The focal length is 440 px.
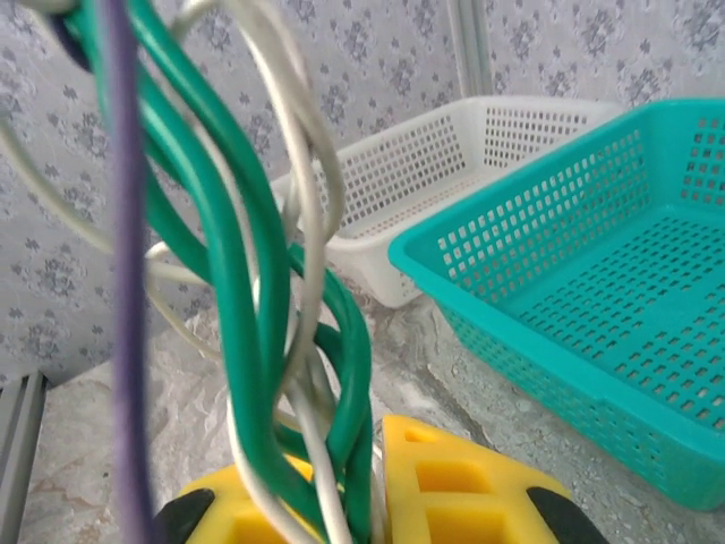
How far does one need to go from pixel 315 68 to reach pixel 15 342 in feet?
1.644

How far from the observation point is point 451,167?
65.6cm

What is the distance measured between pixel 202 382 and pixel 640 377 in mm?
375

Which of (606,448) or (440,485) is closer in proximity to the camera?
(440,485)

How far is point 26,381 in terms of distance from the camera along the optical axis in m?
0.532

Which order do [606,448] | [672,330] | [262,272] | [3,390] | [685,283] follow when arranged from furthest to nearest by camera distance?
[3,390]
[685,283]
[672,330]
[606,448]
[262,272]

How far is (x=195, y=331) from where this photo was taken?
51.6cm

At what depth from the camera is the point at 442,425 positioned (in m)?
0.318

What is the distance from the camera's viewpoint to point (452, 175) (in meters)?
0.660

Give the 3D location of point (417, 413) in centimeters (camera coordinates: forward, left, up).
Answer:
(33.3, -4.0, -10.6)

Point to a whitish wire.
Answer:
(308, 170)

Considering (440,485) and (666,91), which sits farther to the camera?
(666,91)

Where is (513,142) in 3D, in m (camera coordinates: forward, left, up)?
(0.594, -0.202, 0.176)

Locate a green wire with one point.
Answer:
(227, 266)

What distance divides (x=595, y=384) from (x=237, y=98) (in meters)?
0.514

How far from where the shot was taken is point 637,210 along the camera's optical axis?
44.7cm

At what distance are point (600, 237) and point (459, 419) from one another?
9.59 inches

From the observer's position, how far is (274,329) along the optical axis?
0.060 m

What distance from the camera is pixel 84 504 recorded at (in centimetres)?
34.7
